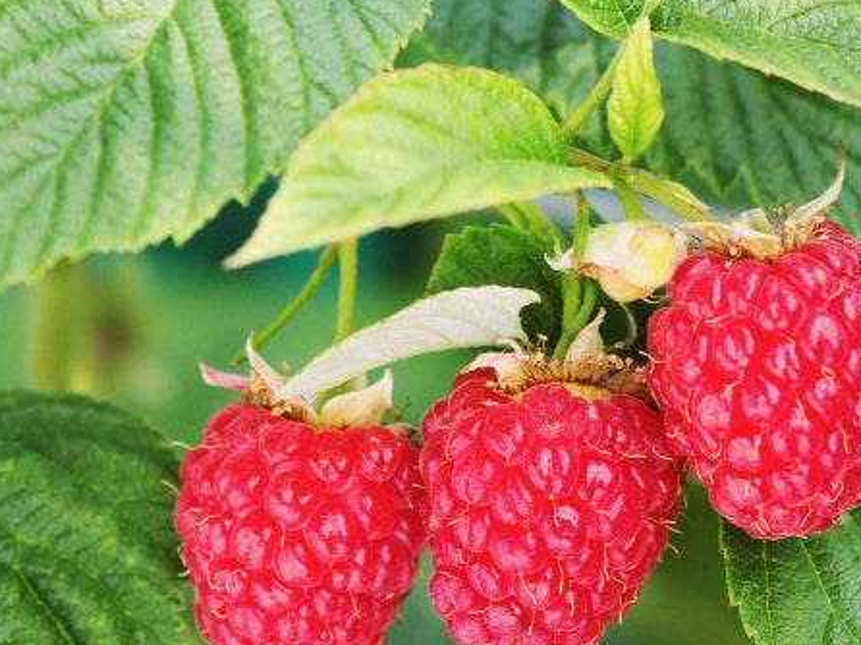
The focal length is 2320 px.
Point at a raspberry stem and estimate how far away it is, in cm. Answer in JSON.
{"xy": [576, 284], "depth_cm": 17.7}
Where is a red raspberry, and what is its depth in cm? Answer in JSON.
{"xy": [784, 375], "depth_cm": 17.2}
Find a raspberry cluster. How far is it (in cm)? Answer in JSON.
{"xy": [553, 466], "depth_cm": 17.7}
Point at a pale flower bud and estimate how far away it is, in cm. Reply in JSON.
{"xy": [632, 257], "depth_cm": 16.8}
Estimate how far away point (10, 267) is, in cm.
15.5
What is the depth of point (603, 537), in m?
0.18
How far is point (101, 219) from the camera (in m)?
0.16
